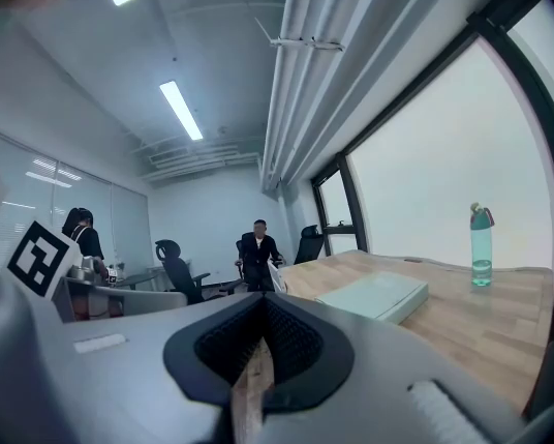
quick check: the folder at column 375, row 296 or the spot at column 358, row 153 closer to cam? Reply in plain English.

the folder at column 375, row 296

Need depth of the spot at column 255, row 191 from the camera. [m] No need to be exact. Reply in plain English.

It's 3.4 metres away.

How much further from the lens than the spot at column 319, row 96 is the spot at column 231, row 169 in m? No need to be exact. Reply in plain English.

by 2.4 metres

